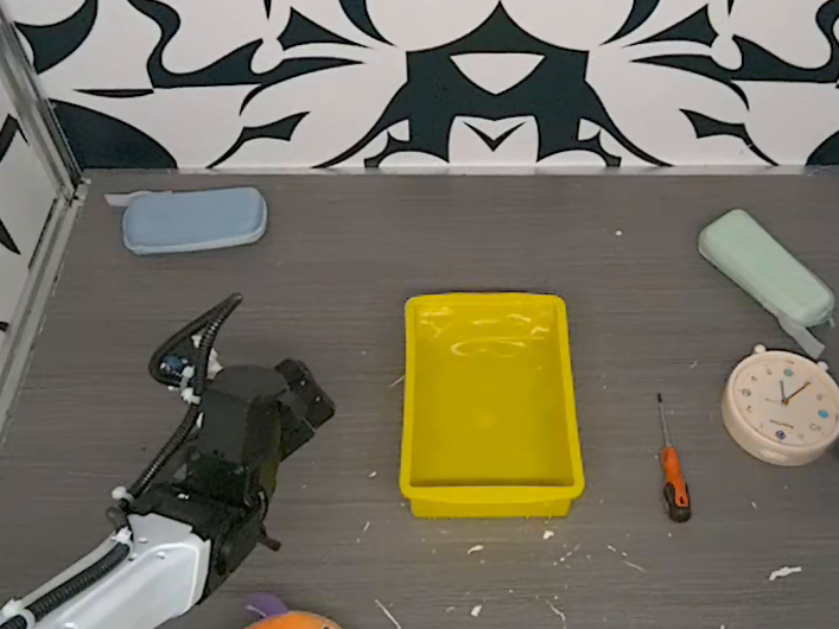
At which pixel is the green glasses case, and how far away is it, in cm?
(744, 247), 112.7 cm
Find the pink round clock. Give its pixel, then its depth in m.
(780, 407), 0.980 m
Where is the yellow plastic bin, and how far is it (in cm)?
(490, 426), 99.3 cm
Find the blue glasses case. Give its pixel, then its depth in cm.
(192, 218), 114.6 cm
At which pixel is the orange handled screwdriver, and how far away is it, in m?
(677, 497), 0.914 m
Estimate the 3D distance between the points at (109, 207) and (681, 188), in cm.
77.5
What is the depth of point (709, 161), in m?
1.277
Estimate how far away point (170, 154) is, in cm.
125.9
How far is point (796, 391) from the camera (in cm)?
98.4
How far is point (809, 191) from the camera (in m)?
1.256
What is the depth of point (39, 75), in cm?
116.0
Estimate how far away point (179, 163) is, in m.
1.277
